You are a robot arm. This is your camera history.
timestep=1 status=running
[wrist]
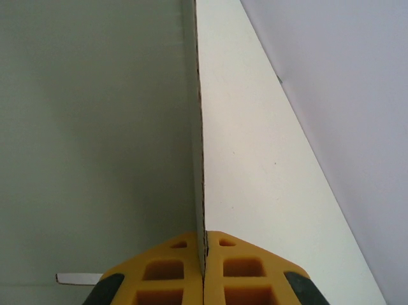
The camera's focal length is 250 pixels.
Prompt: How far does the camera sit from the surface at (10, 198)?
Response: 130 millimetres.

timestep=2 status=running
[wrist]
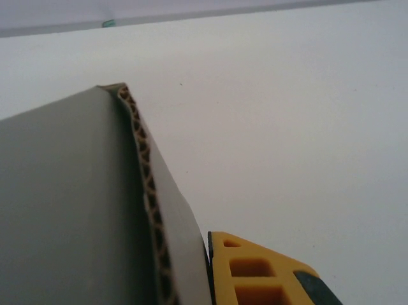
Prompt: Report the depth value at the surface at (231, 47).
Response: 307 millimetres.

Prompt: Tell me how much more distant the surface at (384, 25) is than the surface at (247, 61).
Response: 48 millimetres.

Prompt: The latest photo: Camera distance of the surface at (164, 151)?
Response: 232 millimetres.

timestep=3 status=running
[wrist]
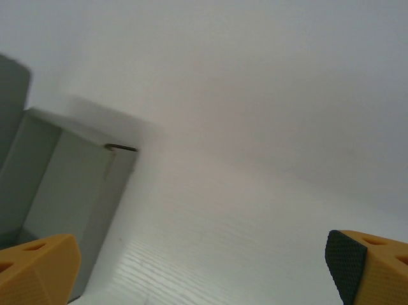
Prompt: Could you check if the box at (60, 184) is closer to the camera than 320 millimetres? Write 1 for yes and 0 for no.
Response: 1

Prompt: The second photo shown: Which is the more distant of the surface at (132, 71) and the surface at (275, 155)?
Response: The surface at (132, 71).

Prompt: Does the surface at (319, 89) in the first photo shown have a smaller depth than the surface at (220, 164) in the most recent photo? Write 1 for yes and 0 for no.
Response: 0

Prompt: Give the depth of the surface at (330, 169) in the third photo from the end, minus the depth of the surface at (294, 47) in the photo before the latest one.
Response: 132 millimetres.

